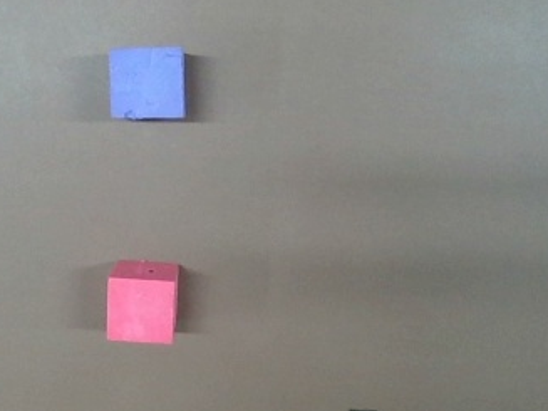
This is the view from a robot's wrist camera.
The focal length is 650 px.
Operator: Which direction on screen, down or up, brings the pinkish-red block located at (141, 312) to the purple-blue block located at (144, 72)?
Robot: up
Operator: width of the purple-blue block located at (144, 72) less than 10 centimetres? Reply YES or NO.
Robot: YES
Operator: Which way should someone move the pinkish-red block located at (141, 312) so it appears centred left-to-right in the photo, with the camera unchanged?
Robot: right
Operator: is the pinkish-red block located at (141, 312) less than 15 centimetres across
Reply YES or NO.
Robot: YES
